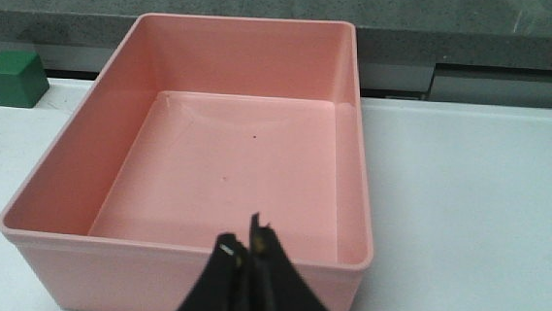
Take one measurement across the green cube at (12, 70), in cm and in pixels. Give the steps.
Physical size: about 7.2 cm
Edges: (6, 51), (24, 107)
Size in pixels = sqrt((24 - 6)^2 + (107 - 51)^2) = 59 px
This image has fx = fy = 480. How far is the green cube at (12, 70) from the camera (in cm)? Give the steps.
Depth = focal length * physical size / size in pixels = 480 * 7.2 / 59 = 58.6 cm
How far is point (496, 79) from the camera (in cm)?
55.9
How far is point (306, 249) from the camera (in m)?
0.41
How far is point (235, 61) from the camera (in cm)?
56.0
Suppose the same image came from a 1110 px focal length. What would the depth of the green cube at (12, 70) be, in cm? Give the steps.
Depth = focal length * physical size / size in pixels = 1110 * 7.2 / 59 = 135.5 cm
